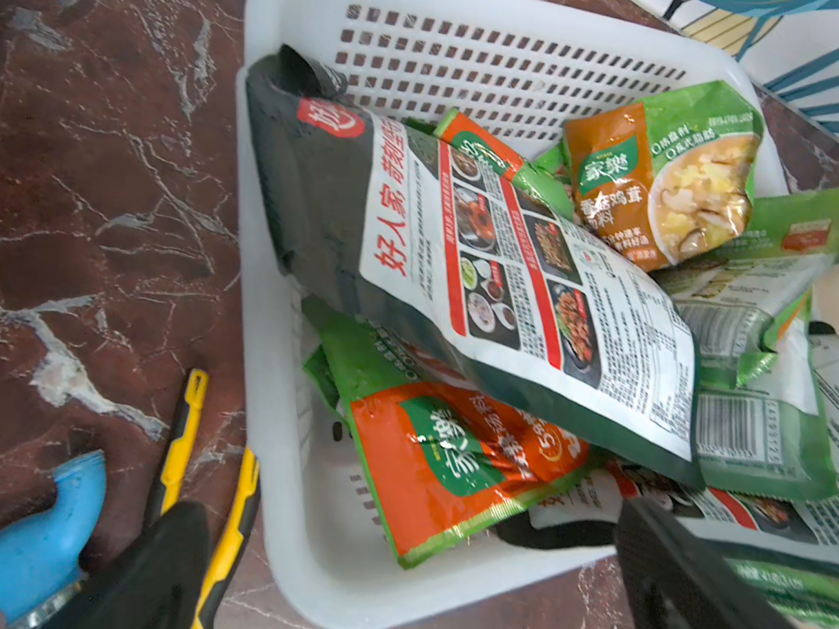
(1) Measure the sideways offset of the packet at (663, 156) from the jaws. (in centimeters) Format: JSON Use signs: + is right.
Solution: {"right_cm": 17.3}
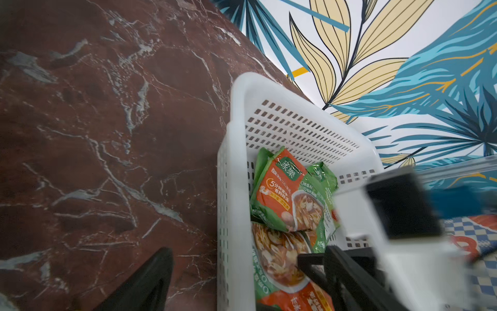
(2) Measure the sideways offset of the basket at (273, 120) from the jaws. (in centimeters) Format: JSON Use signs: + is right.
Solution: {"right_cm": 3.2}
